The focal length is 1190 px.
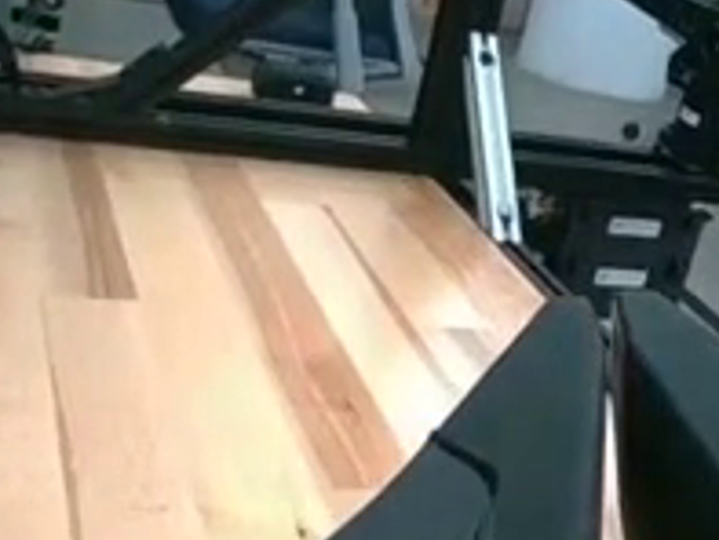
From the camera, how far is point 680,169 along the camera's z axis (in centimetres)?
91.9

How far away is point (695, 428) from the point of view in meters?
0.077

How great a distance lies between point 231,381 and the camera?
1.732 feet

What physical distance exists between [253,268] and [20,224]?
0.119 meters

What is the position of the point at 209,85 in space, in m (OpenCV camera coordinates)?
(-0.111, -0.141, 0.909)

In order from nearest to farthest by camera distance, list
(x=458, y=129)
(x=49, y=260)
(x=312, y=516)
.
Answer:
(x=312, y=516), (x=49, y=260), (x=458, y=129)

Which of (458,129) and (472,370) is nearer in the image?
(472,370)

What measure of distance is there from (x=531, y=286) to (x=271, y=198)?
17.0 cm

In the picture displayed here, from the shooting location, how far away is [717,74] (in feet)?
2.982

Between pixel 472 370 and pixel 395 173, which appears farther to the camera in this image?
pixel 395 173

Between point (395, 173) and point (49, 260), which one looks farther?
point (395, 173)

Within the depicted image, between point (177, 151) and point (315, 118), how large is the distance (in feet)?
0.379

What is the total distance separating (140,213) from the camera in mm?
675

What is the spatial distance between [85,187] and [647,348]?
629 millimetres

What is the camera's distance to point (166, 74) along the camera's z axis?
0.775 metres

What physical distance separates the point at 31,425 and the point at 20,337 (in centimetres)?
6.8

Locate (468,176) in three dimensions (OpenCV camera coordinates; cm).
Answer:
(7.8, -6.6, 82.8)

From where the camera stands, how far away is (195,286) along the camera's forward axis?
60.5 cm

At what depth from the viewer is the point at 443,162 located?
83.8 centimetres

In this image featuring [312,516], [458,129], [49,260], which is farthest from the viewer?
[458,129]

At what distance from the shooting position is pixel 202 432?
0.484m

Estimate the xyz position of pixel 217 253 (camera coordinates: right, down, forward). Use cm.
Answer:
(-7.4, -1.0, 64.8)

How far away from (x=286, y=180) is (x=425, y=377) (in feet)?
0.825
